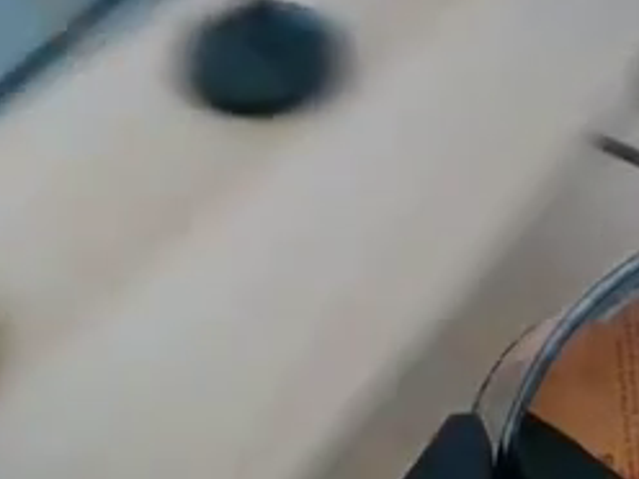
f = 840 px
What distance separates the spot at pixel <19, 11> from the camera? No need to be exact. 2.19 m
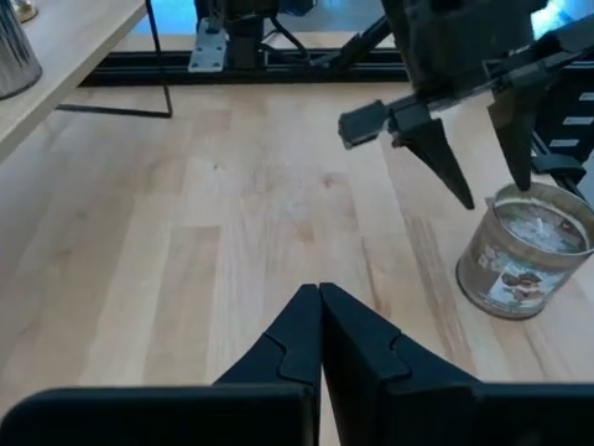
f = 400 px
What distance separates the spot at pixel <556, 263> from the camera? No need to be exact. 0.29 m
